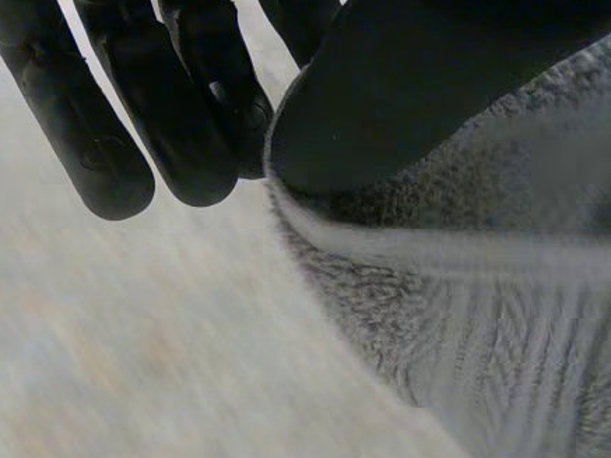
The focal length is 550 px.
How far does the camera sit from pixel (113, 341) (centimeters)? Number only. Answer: 54.1
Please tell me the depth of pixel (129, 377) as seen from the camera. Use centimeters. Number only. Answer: 53.6
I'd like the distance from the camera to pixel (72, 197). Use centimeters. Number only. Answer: 56.4
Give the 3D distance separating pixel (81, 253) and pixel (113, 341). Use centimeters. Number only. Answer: 9.7
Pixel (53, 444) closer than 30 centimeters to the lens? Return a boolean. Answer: false
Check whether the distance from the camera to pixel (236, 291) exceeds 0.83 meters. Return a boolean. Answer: false
